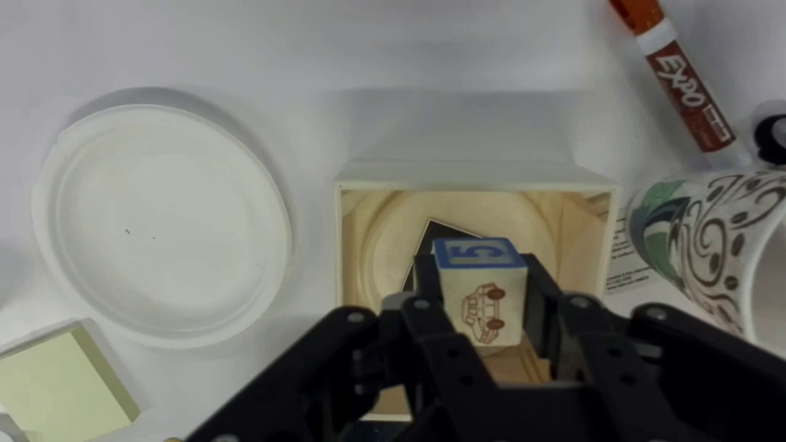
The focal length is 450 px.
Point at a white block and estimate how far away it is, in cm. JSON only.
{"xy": [486, 306], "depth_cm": 15.4}
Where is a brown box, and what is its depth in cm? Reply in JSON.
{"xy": [476, 178], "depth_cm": 21.6}
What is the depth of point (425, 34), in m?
0.24
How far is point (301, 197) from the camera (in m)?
0.27
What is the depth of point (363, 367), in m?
0.12
